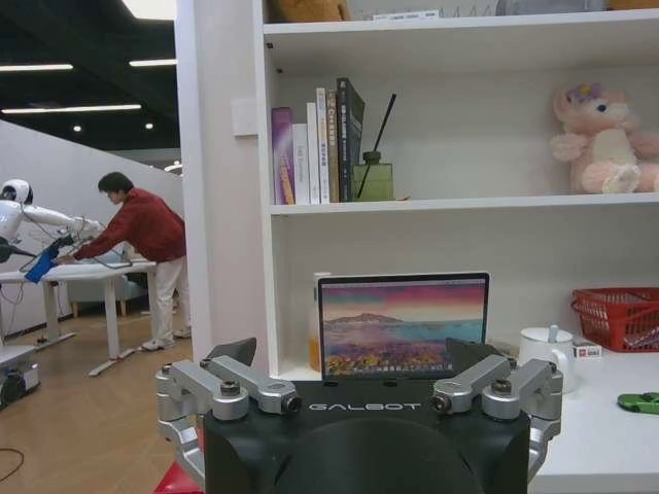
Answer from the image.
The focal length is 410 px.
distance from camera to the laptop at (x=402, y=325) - 72.3 cm
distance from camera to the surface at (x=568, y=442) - 54.4 cm
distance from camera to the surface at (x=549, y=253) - 103.4 cm
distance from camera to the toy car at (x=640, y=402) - 61.5 cm
